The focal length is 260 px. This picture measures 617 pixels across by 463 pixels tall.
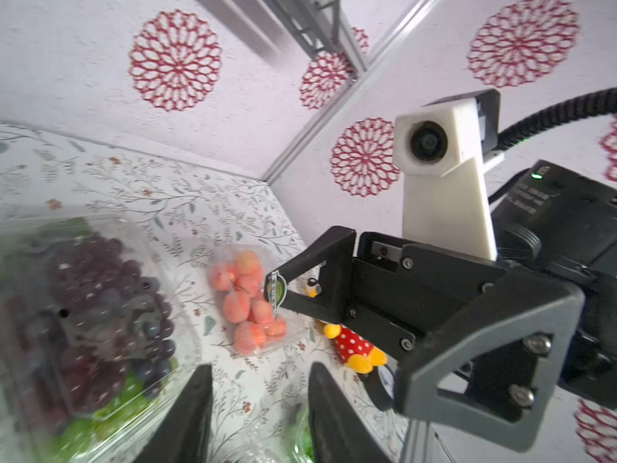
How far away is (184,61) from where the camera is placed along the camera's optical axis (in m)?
0.429

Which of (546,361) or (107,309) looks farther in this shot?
(107,309)

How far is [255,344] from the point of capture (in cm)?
35.8

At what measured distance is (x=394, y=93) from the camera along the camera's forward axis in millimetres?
728

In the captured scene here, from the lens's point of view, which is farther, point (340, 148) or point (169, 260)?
point (340, 148)

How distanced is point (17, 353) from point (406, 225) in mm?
284

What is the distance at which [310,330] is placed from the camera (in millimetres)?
532

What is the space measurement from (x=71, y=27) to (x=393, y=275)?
0.478m

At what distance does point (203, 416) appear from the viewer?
0.225ft

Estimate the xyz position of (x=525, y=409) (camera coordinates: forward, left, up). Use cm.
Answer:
(11.5, -8.1, -6.3)

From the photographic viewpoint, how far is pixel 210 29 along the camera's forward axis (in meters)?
0.419

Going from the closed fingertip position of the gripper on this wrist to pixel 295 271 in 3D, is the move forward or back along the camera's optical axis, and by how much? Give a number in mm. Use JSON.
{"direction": "forward", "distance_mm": 68}

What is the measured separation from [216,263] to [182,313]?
117 mm

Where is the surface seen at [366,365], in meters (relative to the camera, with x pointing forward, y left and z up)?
(0.511, -0.103, -0.234)

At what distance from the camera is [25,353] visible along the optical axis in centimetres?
15.8

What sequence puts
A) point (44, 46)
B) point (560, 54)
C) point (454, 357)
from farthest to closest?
point (560, 54) → point (44, 46) → point (454, 357)

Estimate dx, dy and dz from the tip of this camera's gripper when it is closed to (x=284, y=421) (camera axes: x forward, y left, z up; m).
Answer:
(0.272, 0.020, -0.202)

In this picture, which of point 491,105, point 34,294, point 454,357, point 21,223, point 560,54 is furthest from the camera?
point 560,54

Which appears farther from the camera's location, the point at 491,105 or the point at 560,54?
the point at 560,54

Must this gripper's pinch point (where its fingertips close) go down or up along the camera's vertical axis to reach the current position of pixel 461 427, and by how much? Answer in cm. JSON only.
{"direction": "down", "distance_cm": 2.0}

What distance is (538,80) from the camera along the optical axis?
615 mm

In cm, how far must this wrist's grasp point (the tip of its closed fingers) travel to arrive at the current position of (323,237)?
10.2

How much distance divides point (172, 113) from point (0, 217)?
33.7 centimetres

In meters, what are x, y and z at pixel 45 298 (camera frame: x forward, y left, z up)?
(0.173, 0.207, -0.050)

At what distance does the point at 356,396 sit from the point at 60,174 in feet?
1.984

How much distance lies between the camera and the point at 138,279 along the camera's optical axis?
0.235 meters

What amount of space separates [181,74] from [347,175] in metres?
0.503
